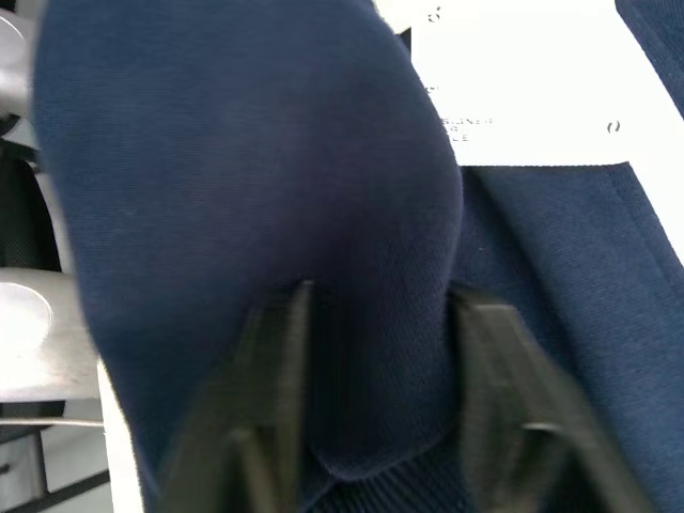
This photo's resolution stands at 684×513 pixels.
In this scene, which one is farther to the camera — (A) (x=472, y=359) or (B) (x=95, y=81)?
(B) (x=95, y=81)

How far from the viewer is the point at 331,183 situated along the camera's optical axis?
94 mm

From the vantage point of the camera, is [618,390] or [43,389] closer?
[618,390]

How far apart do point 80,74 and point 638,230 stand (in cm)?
13.5

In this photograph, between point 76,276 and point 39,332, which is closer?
point 76,276

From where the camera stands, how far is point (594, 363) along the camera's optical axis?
0.280ft

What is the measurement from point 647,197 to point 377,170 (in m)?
0.070

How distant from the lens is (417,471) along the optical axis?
8.2 centimetres

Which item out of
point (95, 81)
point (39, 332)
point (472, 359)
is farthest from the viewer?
point (39, 332)

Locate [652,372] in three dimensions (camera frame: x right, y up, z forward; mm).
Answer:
(63, -23, 83)

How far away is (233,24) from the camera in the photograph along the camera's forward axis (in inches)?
3.94

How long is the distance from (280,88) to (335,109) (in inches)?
0.56

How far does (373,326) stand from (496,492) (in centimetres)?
3.4

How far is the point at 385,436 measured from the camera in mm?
80

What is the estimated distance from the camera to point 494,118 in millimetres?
112

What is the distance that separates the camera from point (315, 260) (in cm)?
9.3

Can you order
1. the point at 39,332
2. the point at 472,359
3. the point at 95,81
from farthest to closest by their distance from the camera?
the point at 39,332, the point at 95,81, the point at 472,359

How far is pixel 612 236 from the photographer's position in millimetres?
94

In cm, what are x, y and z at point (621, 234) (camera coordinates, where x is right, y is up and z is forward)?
(6.4, 0.5, 9.4)

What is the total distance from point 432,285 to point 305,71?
5.8 centimetres

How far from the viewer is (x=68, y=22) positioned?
0.327 ft

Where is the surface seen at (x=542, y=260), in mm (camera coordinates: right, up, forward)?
(47, -1, 95)

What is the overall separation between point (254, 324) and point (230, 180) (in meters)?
0.036
